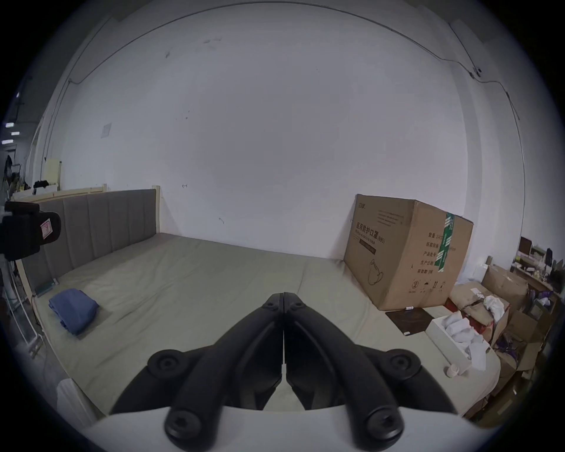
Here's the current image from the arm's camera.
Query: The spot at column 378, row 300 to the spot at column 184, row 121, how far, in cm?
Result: Approximately 168.5 cm.
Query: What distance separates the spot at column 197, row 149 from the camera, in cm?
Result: I'd say 103.2 cm.
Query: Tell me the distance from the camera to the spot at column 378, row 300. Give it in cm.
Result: Maybe 62.8 cm.
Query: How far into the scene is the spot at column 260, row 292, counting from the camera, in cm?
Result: Close to 66.1 cm.
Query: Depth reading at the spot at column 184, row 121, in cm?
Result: About 97.9 cm.
